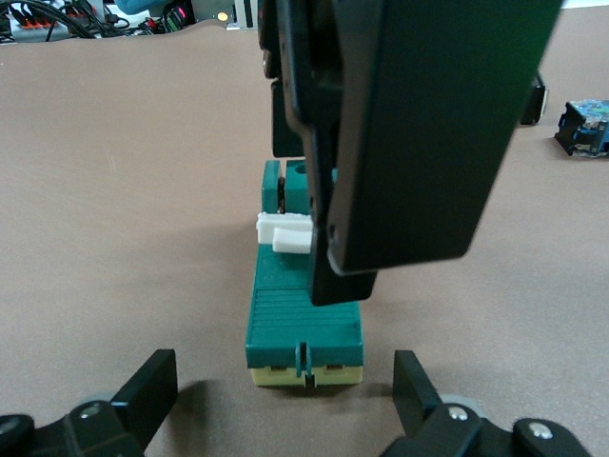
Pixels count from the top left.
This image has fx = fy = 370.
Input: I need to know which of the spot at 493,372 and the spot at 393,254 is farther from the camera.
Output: Seen from the camera, of the spot at 493,372 and the spot at 393,254 the further one is the spot at 493,372.
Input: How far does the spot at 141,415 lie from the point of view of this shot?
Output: The depth of the spot at 141,415 is 121 mm.
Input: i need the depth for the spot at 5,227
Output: Relative to the camera, the spot at 5,227 sits at a depth of 238 mm.
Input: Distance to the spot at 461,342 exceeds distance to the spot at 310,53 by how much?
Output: The range offset of the spot at 461,342 beyond the spot at 310,53 is 71 mm.
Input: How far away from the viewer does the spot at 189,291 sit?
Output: From the lens, the spot at 189,291 is about 190 mm away.
